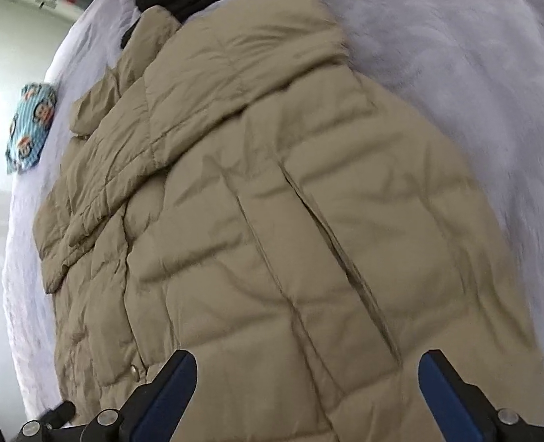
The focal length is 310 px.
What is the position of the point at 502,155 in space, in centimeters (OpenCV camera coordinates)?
(13.6, -4.7, 14.6)

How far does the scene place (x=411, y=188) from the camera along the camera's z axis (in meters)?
0.154

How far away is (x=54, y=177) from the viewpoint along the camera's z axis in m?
0.556

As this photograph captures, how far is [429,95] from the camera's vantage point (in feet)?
0.590

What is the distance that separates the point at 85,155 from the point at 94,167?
0.044 meters

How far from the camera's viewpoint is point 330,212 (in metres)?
0.171

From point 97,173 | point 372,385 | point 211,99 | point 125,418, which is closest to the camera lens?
point 125,418

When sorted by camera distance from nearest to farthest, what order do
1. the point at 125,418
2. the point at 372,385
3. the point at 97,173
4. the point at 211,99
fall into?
the point at 125,418
the point at 372,385
the point at 211,99
the point at 97,173

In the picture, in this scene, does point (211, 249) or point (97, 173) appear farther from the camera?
point (97, 173)

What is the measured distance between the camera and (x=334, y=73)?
0.646 ft

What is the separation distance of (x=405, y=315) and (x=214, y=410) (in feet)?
0.434

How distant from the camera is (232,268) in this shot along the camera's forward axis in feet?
0.627

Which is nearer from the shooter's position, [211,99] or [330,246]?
[330,246]

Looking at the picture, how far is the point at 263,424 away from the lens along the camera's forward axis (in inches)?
5.91

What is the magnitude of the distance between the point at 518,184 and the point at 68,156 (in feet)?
1.883

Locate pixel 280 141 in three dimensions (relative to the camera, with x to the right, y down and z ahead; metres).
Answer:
(0.005, -0.054, 0.202)

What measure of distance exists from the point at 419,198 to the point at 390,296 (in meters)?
0.055

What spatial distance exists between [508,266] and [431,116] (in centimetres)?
10.8

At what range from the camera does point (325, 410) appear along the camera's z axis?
14.0 centimetres

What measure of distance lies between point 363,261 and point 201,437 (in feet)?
0.523

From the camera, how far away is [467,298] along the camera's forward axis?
125mm

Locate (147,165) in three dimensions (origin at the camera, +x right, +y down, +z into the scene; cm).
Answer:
(-11.7, -5.6, 27.2)

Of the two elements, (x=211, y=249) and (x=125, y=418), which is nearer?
(x=125, y=418)
